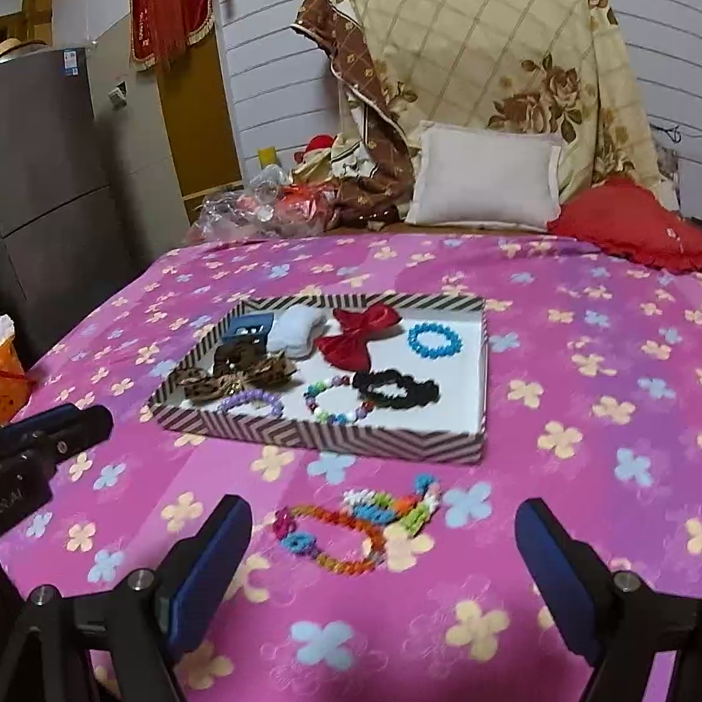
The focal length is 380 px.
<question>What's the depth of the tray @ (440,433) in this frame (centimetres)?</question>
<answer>27.2 centimetres.</answer>
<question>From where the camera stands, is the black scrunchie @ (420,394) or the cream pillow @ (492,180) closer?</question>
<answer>The black scrunchie.</answer>
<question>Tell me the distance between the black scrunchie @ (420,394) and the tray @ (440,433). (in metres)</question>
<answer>0.079 metres.</answer>
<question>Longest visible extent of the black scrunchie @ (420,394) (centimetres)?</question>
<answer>8.1 centimetres.</answer>
